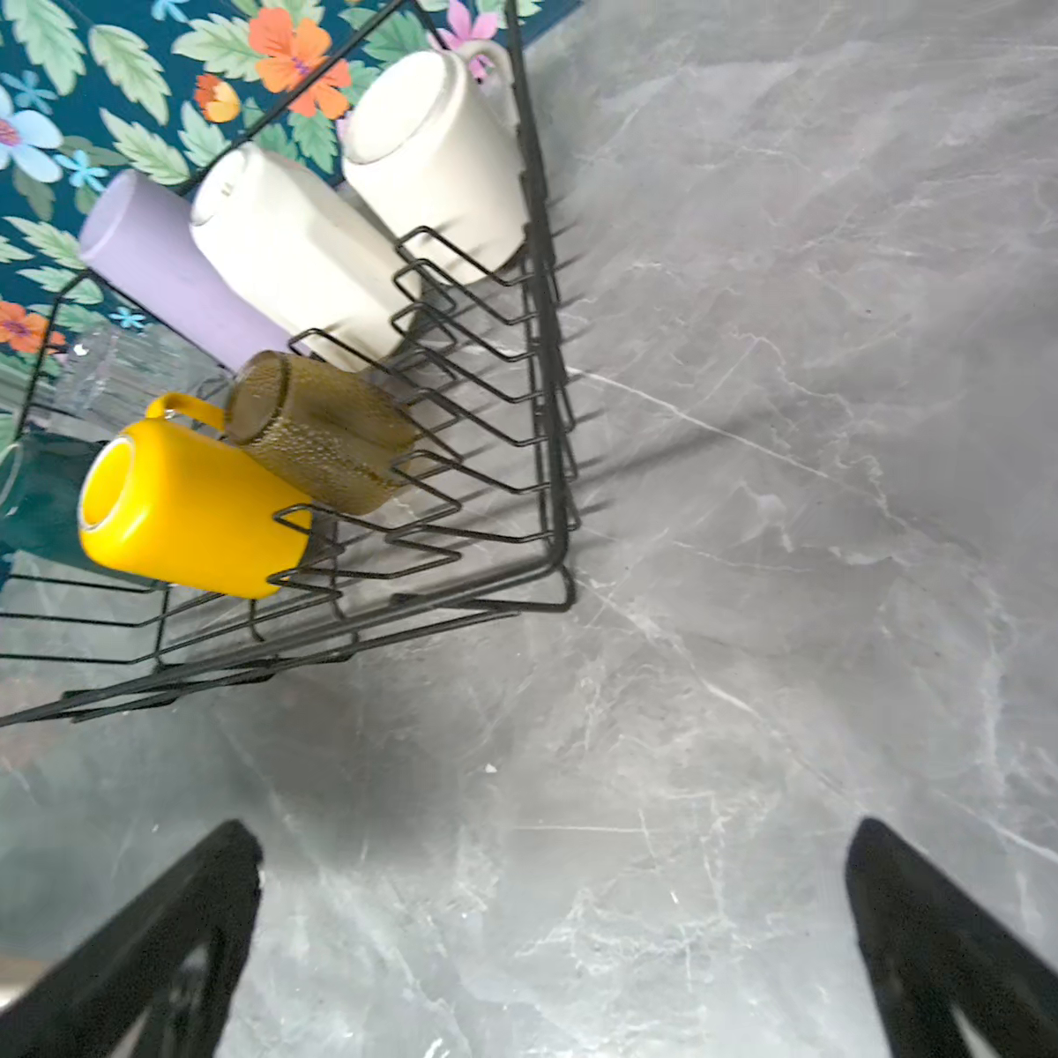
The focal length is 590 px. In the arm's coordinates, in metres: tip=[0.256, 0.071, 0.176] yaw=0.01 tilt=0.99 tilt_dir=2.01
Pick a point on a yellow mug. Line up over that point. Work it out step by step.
Yellow mug: pixel (180, 501)
Going straight down, the gripper lands at: (769, 815)
Offset right in the picture ≈ -0.251 m
Offset up in the picture ≈ 0.136 m
Picture right, in the arm's axes = (cos(yaw), sin(yaw)) = (cos(0.01), sin(0.01)) = (1.000, 0.010)
Picture up, in the arm's axes = (-sin(yaw), cos(yaw)) = (-0.010, 1.000)
Move = offset right · picture right + offset up · picture up = -0.251 · (1.000, 0.010) + 0.136 · (-0.010, 1.000) = (-0.252, 0.133) m
New position = tip + move = (0.256, 0.071) + (-0.252, 0.133) = (0.004, 0.204) m
Length of the move = √((-0.252)² + 0.133²) = 0.285 m
Lined up before moving (within 0.02 m)? 0.285 ≥ 0.02, so no
